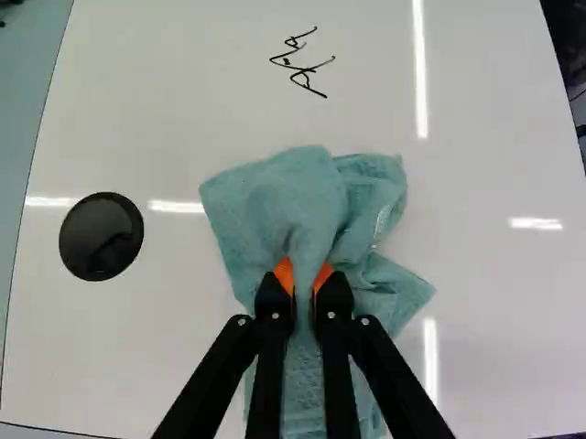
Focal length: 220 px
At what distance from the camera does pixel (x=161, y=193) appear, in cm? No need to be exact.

It's about 22 centimetres away.

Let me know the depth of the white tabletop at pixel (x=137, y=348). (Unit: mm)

202 millimetres.

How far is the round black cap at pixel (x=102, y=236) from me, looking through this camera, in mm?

Around 217 millimetres.

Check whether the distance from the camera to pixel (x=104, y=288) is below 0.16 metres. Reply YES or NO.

NO

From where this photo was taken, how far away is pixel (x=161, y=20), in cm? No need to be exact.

About 25 centimetres from the camera.

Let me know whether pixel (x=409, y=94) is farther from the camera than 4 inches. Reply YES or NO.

YES

